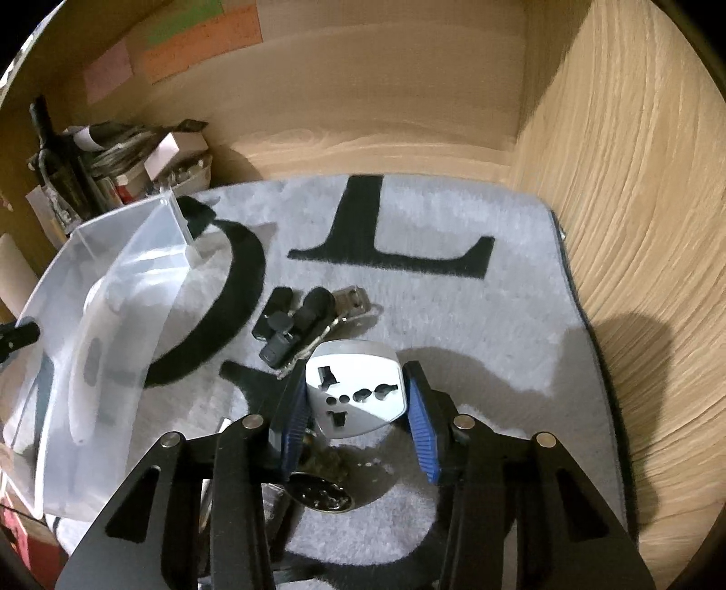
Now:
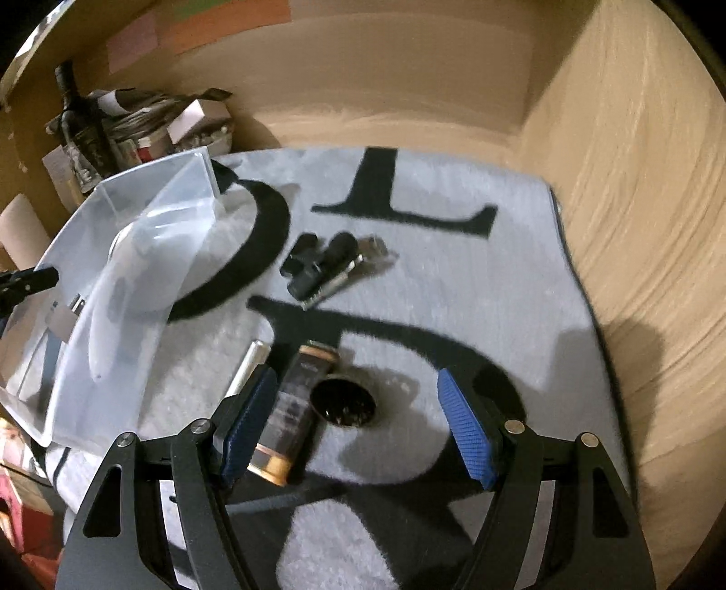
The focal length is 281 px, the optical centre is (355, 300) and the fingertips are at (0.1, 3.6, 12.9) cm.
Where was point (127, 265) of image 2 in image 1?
[101, 323]
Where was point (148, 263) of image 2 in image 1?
[122, 320]
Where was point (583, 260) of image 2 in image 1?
[592, 295]
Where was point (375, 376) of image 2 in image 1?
[354, 458]
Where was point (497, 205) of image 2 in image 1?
[494, 236]
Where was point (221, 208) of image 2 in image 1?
[195, 255]
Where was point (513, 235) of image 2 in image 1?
[512, 271]
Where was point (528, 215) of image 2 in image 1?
[529, 245]
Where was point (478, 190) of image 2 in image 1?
[473, 219]
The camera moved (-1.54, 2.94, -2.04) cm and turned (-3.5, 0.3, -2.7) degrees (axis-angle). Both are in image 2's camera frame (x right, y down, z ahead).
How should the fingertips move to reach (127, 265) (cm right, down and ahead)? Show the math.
In image 1: (101, 323)
Lens distortion: too large to triangulate
Depth by eye: about 17.7 cm
Right of the camera: about -19.2 cm
Down from the camera: about -3.0 cm
From the fingertips = (right, down, depth) - fingertips = (-19.2, -3.0, 17.7) - (0.1, 3.6, 12.9) = (-19.3, -6.6, 4.8) cm
Between the fingers? no
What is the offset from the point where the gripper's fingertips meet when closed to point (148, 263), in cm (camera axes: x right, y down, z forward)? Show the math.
In image 1: (122, 320)
Lens distortion: too large to triangulate
Depth by eye: about 21.0 cm
Right of the camera: about -19.5 cm
Down from the camera: about -3.5 cm
From the fingertips = (right, down, depth) - fingertips = (-19.5, -3.5, 21.0) - (0.1, 3.6, 12.9) = (-19.6, -7.1, 8.1) cm
Between the fingers? no
